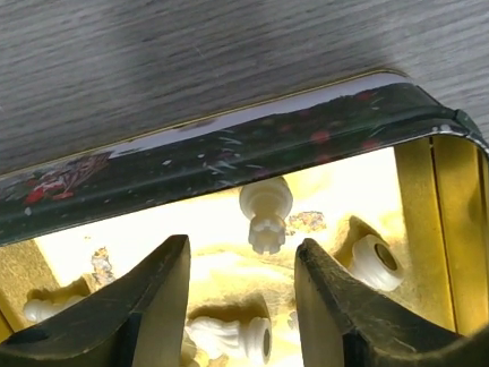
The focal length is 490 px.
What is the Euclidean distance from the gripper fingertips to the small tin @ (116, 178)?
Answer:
43 mm
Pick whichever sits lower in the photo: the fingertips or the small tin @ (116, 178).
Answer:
the fingertips
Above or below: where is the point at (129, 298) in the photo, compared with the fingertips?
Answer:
below
